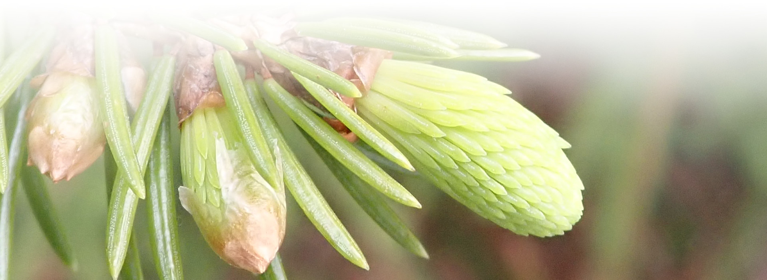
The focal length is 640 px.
What is the Euclidean distance between the emerging needle bundle @ (224, 170) and the light green cone-shaped shoot @ (478, 147)? Roughly 2.0 centimetres.
dist the spot at (231, 194) to the unopened bud @ (64, 126)? Roughly 1.3 centimetres.
The spot at (427, 117) to the spot at (191, 113), how far? Roughly 1.9 centimetres.
Along the viewing direction, how far away is the unopened bud @ (64, 126)? Roughly 4.5 centimetres.
